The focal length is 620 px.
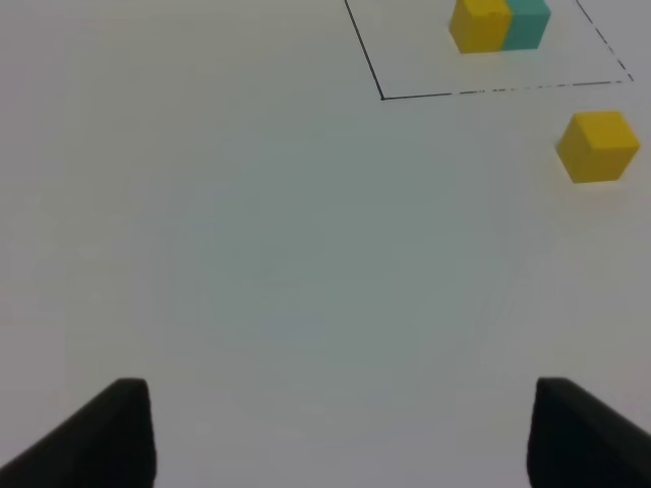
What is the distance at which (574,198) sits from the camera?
0.460 m

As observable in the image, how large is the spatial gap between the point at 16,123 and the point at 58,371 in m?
0.218

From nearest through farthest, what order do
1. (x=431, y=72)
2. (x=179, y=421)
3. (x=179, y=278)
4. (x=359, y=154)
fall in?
(x=179, y=421)
(x=179, y=278)
(x=359, y=154)
(x=431, y=72)

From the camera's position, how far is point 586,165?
45.8 centimetres

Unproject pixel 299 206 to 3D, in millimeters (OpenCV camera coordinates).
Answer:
(-18, -24, 441)

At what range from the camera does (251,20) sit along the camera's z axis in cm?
57.2

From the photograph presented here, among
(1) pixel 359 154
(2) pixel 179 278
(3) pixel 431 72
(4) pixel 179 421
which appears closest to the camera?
(4) pixel 179 421

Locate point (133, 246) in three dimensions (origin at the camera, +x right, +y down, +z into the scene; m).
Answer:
(-0.126, 0.004, 0.412)

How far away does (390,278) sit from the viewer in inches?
16.06

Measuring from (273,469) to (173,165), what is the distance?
234 mm

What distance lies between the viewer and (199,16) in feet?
1.872

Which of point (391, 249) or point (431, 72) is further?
point (431, 72)

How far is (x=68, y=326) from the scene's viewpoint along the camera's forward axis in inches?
14.72

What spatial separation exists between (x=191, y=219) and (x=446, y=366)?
0.196 meters

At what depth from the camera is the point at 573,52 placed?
570mm

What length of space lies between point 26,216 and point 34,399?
136 millimetres

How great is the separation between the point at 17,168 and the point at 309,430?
284 millimetres

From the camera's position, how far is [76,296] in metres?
0.387

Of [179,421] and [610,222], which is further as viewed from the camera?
[610,222]

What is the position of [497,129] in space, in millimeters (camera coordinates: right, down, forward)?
(140, -89, 501)

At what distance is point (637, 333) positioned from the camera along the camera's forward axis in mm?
393

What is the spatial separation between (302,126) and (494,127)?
0.510 feet
